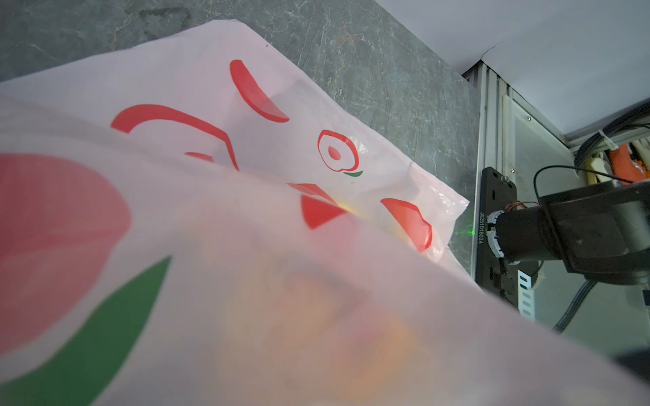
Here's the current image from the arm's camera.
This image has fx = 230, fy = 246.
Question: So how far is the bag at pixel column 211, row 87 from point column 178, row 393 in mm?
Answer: roughly 210 mm

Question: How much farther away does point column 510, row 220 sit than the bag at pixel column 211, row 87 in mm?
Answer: roughly 88 mm

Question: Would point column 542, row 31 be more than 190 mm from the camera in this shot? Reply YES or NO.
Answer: YES

